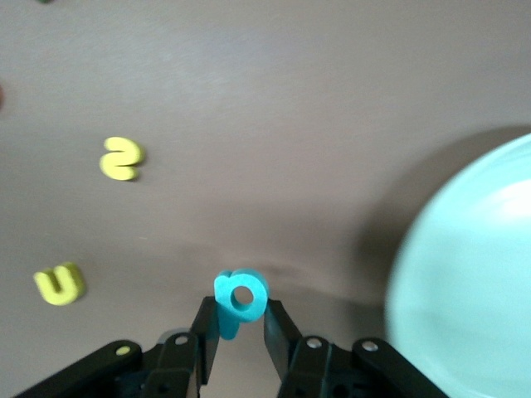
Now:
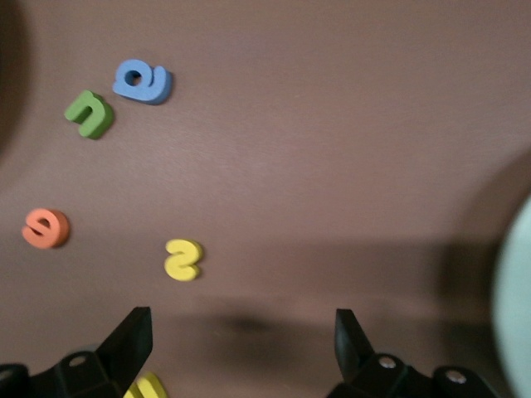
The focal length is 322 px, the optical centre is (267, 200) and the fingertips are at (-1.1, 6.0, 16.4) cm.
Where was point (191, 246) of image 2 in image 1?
[133, 148]
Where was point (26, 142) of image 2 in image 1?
out of view
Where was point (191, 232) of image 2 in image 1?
[135, 134]
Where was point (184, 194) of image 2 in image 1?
[136, 91]
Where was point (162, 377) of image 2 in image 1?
[82, 269]
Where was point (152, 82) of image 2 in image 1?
out of view
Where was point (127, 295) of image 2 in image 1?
[55, 182]
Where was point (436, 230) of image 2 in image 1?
[368, 193]
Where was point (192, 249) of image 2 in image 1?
[133, 150]
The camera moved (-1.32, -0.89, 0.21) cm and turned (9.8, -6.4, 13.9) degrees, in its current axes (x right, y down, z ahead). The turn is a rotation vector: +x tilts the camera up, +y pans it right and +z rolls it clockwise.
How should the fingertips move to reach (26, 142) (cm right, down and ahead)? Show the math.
Same point in image 1: out of view, so can't triangulate
Depth ≈ 21.7 cm
Right of the camera ≈ -16.4 cm
Down from the camera ≈ -4.0 cm
From the fingertips = (right, down, depth) - fingertips = (-16.4, -4.0, 21.7) - (-1.1, 6.0, 16.4) = (-15.3, -10.0, 5.3) cm
Between the fingers? no
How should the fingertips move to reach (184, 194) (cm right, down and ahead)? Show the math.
Same point in image 1: (136, 91)
Lens distortion: small, but the shift is too small to rely on once the turn is undone
Depth ≈ 20.3 cm
Right of the camera = (x - centre x) × depth / focal length = (184 - 267) × 20.3 / 322 = -5.2 cm
Down from the camera = (y - centre y) × depth / focal length = (194 - 200) × 20.3 / 322 = -0.4 cm
From the fingertips = (right, down, depth) - fingertips = (-5.2, -0.4, 20.3) - (-1.1, 6.0, 16.4) = (-4.1, -6.4, 3.9) cm
Between the fingers? no
